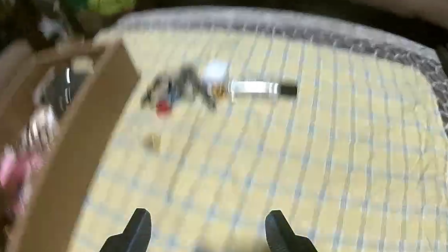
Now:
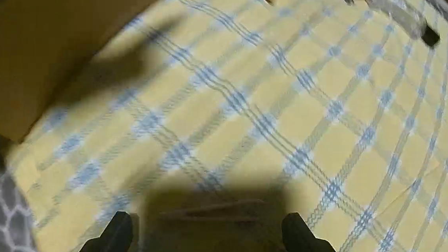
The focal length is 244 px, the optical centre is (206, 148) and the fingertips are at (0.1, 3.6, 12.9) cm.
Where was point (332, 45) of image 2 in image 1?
[202, 163]
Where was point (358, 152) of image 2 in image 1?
[232, 231]
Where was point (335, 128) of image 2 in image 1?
[213, 224]
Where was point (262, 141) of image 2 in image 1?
[174, 251]
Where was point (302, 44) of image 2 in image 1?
[181, 178]
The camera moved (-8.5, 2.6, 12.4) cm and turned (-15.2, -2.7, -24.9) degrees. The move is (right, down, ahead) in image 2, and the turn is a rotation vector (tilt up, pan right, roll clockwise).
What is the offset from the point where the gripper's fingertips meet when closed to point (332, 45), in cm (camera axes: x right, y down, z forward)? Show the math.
Same point in image 1: (202, 163)
Lens distortion: too large to triangulate
Depth by eye ≈ 16.3 cm
Right of the camera ≈ 10.0 cm
Down from the camera ≈ -8.2 cm
From the fingertips = (right, down, depth) - fingertips = (10.0, -8.2, 16.3) - (0.1, 3.6, 12.9) = (9.9, -11.8, 3.4) cm
Between the fingers? no
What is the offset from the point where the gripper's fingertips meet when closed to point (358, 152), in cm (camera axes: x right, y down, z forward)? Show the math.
Same point in image 1: (232, 231)
Lens distortion: too large to triangulate
Depth by eye ≈ 13.5 cm
Right of the camera ≈ 9.7 cm
Down from the camera ≈ 0.3 cm
From the fingertips = (right, down, depth) - fingertips = (9.7, 0.3, 13.5) - (0.1, 3.6, 12.9) = (9.6, -3.3, 0.6) cm
Between the fingers? no
